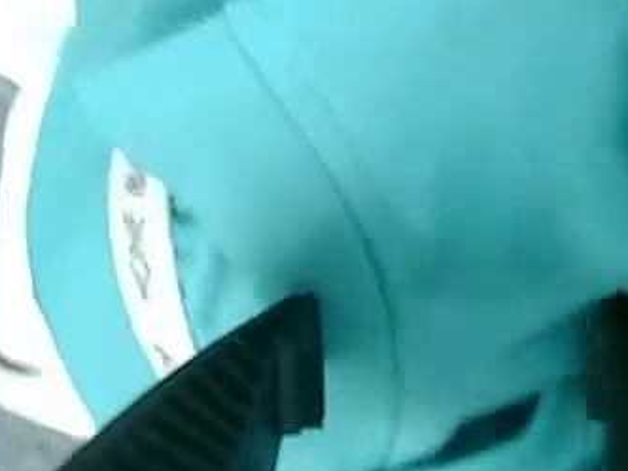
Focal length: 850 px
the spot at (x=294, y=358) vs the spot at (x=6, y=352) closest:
the spot at (x=294, y=358)
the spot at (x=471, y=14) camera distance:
4.2 inches
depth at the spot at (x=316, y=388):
4.8 inches
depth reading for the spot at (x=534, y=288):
4.6 inches
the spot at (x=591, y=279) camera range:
4.6 inches
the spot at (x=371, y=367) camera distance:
5.0 inches
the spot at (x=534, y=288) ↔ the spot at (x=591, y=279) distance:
0.3 inches
